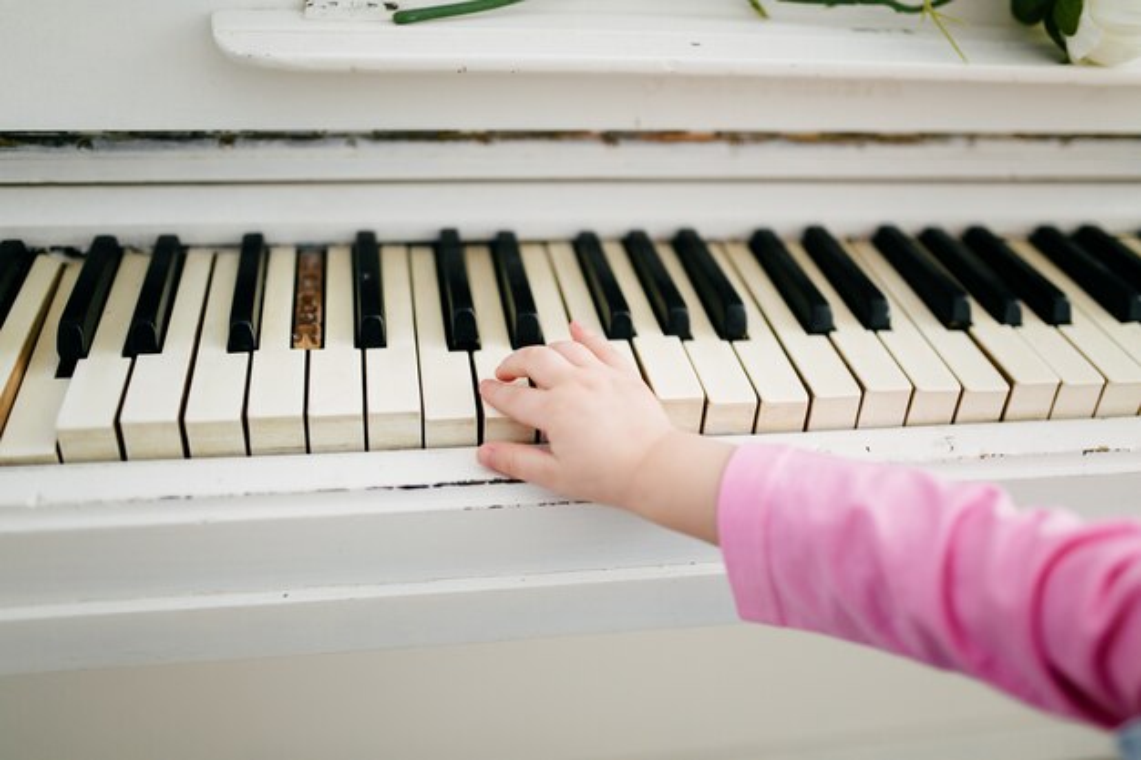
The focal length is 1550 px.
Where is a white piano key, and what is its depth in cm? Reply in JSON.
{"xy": [166, 372], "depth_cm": 65.5}
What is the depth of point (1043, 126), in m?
0.79
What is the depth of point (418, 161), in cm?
75.6
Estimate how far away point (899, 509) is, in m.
0.58
